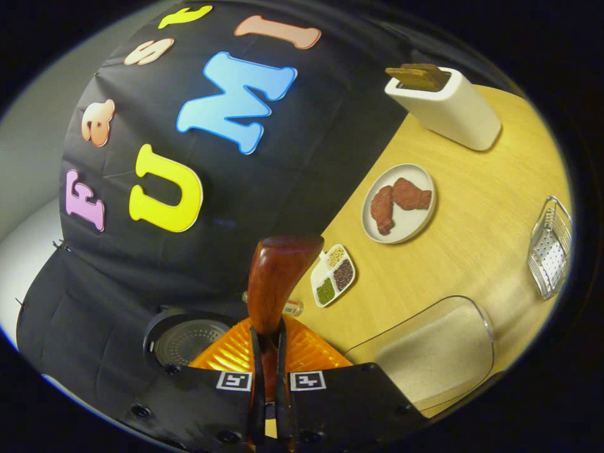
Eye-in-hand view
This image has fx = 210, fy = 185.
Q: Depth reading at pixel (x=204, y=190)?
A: Around 625 millimetres
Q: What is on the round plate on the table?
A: Two reddish-brown pieces that look like meat are on the round plate.
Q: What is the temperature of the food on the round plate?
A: The temperature of the food cannot be determined from the photo.
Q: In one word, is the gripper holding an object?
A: Yes
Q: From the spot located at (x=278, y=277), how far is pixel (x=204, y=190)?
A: Around 647 millimetres
